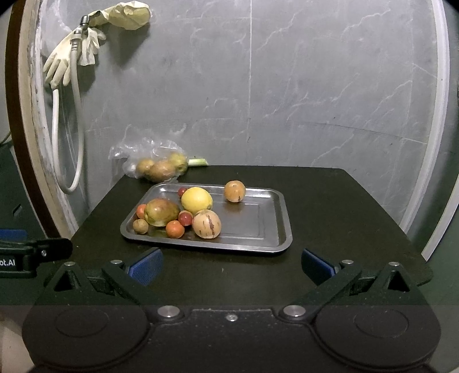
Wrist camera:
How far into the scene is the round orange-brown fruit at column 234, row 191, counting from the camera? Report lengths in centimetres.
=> approximately 44.5 cm
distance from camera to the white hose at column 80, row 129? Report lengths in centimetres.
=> approximately 51.0 cm
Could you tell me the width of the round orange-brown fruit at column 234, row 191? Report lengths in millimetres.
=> approximately 46 mm
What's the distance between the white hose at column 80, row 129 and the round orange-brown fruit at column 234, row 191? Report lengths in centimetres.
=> approximately 51.2 cm
